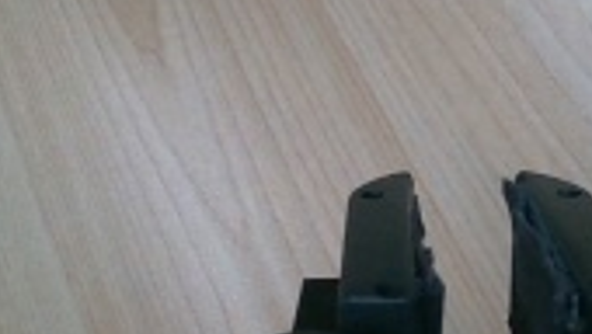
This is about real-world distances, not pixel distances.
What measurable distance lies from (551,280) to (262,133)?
0.096m

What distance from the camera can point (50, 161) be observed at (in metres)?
0.181

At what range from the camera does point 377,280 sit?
0.246ft

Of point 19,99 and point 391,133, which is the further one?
point 19,99

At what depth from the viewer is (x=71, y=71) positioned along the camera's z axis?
18.7 cm

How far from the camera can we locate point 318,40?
0.551 feet

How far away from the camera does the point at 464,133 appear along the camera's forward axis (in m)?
0.150

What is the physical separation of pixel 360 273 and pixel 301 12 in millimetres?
105

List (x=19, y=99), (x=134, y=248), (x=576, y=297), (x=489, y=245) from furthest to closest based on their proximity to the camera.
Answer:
(x=19, y=99) > (x=134, y=248) > (x=489, y=245) > (x=576, y=297)

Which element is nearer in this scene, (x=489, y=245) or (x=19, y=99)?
(x=489, y=245)

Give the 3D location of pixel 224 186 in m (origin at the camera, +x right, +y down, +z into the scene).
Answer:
(-0.014, 0.004, 0.164)

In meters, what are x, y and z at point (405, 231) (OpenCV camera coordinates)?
(0.013, 0.007, 0.084)

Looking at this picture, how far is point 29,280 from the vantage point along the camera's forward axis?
0.172 m

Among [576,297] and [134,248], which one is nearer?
[576,297]

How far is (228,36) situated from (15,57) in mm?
55

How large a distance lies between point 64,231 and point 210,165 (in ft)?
0.117

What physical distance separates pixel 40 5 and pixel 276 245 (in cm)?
9.1

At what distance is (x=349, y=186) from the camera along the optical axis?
0.506 ft

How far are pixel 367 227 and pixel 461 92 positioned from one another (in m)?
0.075

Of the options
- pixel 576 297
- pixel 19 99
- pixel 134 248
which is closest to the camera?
pixel 576 297

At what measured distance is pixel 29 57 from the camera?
0.193 meters

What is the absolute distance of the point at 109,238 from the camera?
6.64 inches

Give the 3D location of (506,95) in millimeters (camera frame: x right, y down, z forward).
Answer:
(43, -14, 149)
